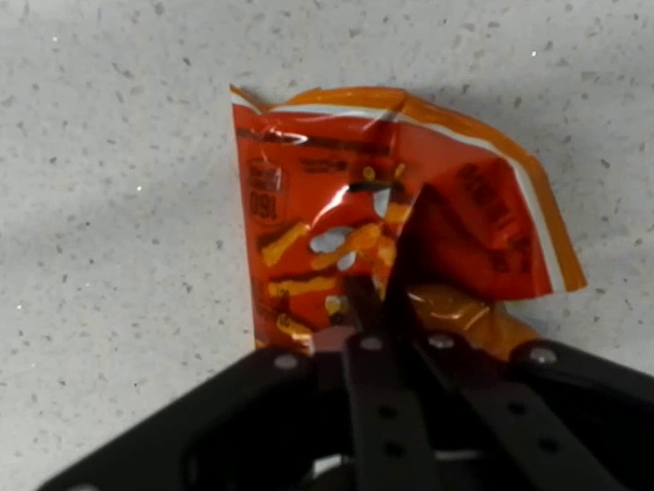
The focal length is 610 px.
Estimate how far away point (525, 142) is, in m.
0.192
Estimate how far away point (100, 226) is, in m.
0.211
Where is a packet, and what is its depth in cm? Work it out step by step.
Pixel: (368, 162)
Edges: (245, 222), (551, 193)
Span in the image = sqrt((551 - 245)**2 + (222 - 193)**2) = 307 px
Real span ~ 8.1 cm
Distance from the camera = focal length * real span / span in the image = 610 * 8.1 / 307 = 16.1 cm
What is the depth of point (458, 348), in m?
0.121
